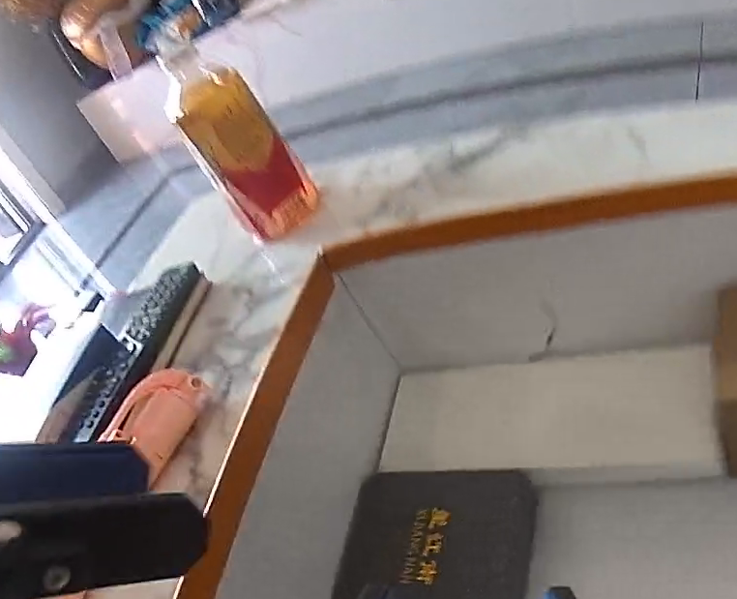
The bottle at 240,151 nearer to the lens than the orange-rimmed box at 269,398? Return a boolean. False
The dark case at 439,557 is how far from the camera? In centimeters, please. 27.0 cm.
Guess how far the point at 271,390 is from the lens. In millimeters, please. 273 mm.
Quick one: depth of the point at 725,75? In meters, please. 1.238 m.
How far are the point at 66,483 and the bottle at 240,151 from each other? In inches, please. 17.7 in.
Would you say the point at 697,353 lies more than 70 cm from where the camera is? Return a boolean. False
